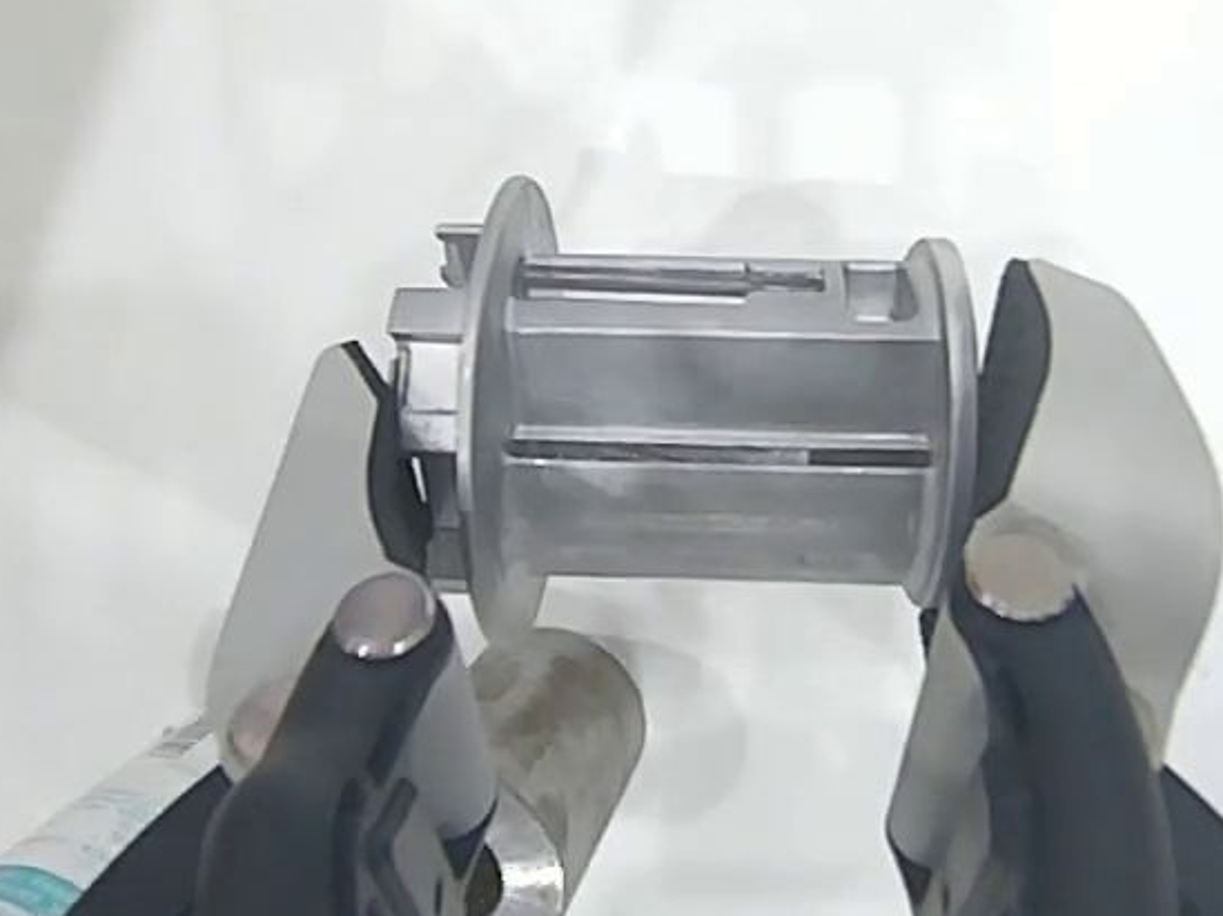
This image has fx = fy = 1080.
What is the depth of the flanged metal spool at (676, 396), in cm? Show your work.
Physical span ≈ 6.0 cm
Endpoints: (379, 414), (975, 379)
Apparent span = sqrt((975 - 379)^2 + (414 - 379)^2) = 597 px
Depth = focal length * physical span / apparent span = 1080 * 6.0 / 597 = 10.9 cm
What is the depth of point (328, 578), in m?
0.094
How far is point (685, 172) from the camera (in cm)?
18.7
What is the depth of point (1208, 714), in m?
0.756
